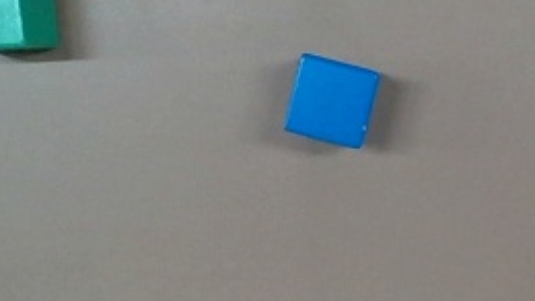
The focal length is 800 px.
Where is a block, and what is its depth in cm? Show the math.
Position in the image: (334, 93)
Edge pixels: (293, 91), (371, 111)
Size in pixels = √((371 − 293)² + (111 − 91)²) = 81 px
Physical size ≈ 5.0 cm
Distance from the camera = focal length × physical size / size in pixels = 800 × 5.0 / 81 = 49.4 cm
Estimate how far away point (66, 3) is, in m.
0.541
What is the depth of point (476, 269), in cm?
55.9
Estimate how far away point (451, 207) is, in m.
0.552
